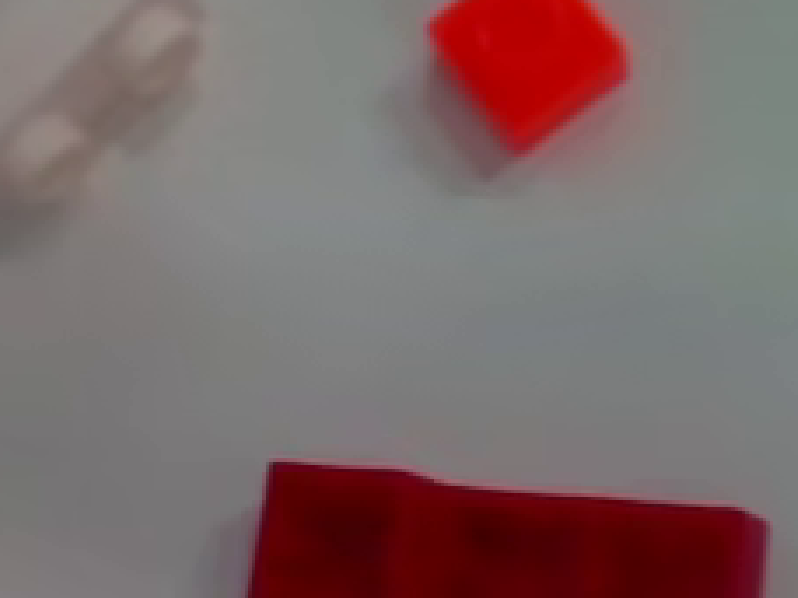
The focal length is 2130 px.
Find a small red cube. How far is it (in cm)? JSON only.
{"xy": [533, 50], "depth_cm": 22.2}
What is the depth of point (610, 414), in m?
0.220
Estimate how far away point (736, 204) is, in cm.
22.5
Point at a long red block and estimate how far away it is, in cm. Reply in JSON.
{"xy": [502, 564], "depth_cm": 20.8}
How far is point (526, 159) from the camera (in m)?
0.227
